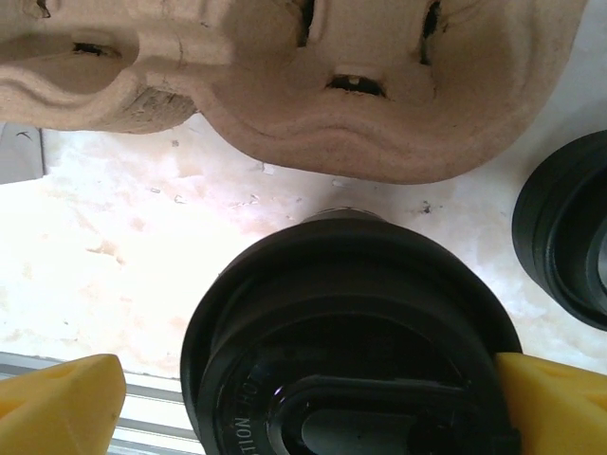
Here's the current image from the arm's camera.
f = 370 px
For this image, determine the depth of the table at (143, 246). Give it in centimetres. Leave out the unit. 22.5
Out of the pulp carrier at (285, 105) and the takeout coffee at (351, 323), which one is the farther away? pulp carrier
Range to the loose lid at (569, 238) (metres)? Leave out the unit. 0.154
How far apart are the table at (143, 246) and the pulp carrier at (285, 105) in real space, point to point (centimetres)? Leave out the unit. 14.6
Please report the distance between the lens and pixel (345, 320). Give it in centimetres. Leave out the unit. 8.5
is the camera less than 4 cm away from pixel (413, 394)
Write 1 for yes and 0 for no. 0
